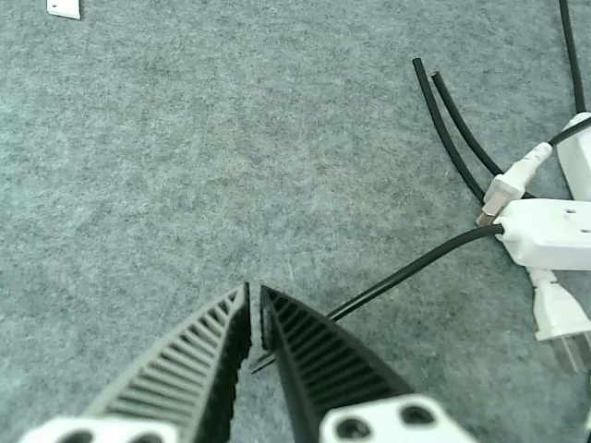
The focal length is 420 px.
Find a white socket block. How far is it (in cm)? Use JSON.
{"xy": [547, 235], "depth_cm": 18.1}
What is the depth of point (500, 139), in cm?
23.9
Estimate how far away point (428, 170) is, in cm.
22.8
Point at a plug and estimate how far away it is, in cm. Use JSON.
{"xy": [508, 186], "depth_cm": 19.5}
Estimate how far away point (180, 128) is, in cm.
23.2
